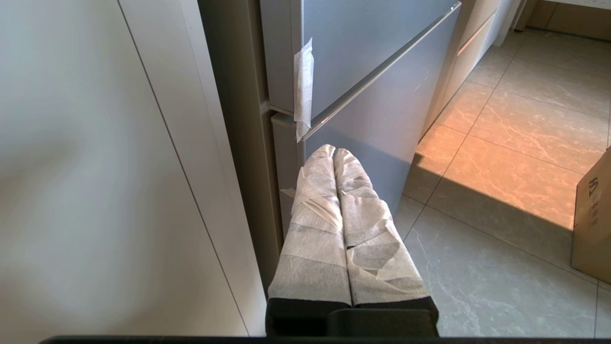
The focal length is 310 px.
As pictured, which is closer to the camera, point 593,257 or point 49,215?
point 49,215

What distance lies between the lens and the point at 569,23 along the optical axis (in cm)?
250.7

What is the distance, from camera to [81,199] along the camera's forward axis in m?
0.236

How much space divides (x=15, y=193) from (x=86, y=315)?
0.488 feet

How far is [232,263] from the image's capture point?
18.77 inches

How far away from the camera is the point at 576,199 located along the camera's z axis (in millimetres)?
1295

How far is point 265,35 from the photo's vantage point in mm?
285

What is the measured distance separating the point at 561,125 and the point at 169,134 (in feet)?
6.898

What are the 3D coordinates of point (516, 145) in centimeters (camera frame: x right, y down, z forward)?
(109.1, -14.2, 157.5)

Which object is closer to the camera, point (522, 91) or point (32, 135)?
point (32, 135)

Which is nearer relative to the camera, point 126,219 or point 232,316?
point 126,219

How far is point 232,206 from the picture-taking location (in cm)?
41.9

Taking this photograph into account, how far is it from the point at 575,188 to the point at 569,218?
0.210 meters

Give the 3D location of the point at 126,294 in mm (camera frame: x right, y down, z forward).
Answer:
(-187, 127, 320)

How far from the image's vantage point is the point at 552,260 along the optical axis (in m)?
1.126

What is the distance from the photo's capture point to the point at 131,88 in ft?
0.757

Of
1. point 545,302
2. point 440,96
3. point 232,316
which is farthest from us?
point 440,96

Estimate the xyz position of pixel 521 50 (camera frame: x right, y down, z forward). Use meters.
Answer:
(1.657, -0.938, 2.337)

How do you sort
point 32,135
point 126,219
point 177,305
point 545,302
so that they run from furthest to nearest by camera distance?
point 545,302, point 177,305, point 126,219, point 32,135

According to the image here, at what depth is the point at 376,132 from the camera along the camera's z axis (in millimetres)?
569

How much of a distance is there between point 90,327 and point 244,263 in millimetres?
241

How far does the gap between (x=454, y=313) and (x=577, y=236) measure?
0.600 m

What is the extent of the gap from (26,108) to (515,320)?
1.272 meters
